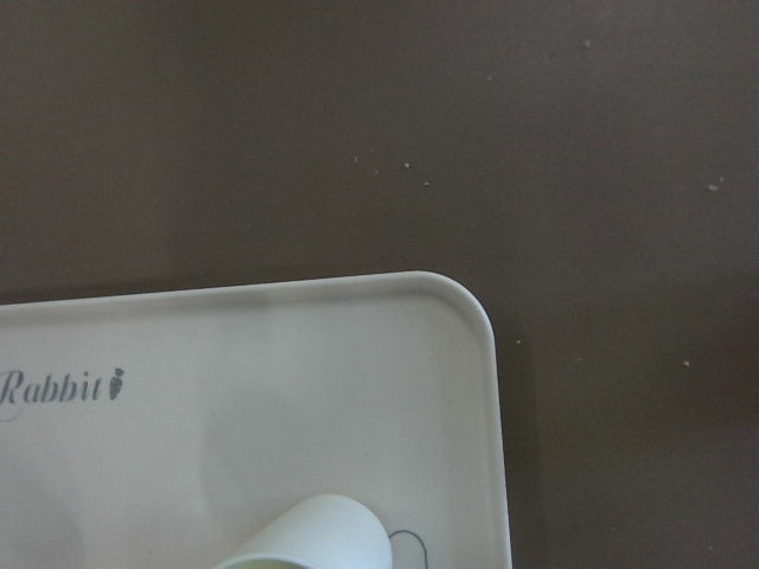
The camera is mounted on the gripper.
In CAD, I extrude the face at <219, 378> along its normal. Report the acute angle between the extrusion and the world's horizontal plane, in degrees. 90°
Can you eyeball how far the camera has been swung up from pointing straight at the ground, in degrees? 10°
